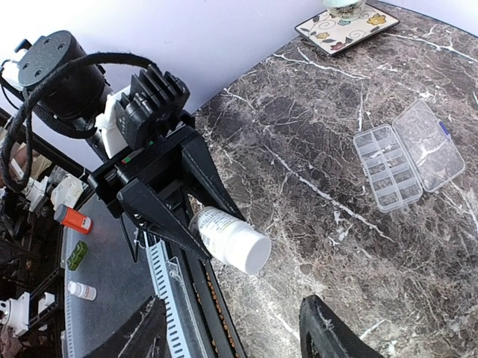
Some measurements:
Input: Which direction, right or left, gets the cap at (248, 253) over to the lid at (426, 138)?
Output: right
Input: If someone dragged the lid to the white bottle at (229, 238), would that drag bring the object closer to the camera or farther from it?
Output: closer
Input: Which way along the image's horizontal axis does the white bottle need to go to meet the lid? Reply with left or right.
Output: right
